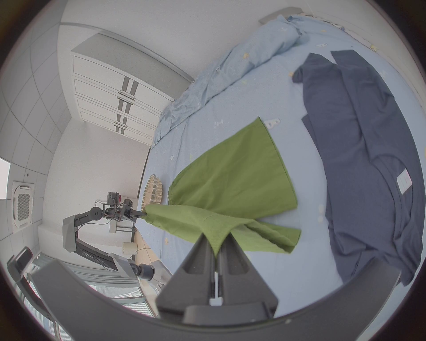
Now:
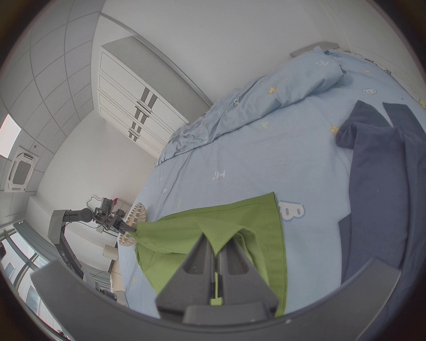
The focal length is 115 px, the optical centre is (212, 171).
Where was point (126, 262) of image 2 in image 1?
[152, 233]
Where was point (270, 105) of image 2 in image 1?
[246, 67]
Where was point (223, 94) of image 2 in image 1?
[201, 66]
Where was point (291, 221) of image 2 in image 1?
[274, 128]
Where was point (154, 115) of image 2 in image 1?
[139, 101]
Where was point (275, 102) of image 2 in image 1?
[249, 64]
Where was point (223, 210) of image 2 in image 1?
[229, 140]
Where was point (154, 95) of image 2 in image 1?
[134, 82]
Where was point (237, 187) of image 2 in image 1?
[234, 124]
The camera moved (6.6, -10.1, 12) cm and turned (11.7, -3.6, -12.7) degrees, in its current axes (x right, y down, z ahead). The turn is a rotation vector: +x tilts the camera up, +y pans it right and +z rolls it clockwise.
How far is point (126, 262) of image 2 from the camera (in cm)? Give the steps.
In image 1: (152, 233)
Lens distortion: too large to triangulate
Depth ≈ 46.5 cm
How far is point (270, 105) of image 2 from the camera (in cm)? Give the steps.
In image 1: (246, 67)
Lens distortion: too large to triangulate
Depth ≈ 34.4 cm
